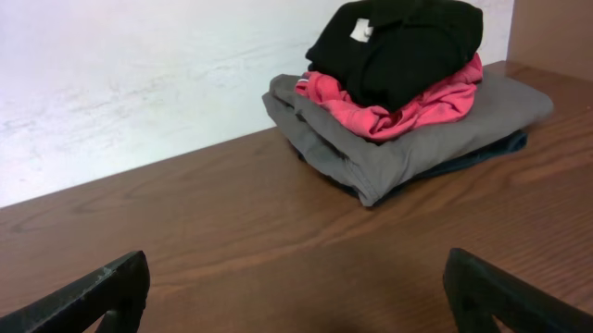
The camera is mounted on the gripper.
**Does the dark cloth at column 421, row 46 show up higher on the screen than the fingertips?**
yes

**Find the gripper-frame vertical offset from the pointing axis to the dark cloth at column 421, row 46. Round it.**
5 cm up

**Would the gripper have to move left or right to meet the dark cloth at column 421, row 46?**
right

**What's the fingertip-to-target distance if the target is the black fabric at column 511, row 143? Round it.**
around 40 cm

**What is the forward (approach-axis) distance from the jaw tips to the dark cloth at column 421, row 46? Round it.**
around 28 cm

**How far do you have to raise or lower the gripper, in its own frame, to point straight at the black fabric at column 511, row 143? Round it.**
6 cm down

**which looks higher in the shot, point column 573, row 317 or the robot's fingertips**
the robot's fingertips

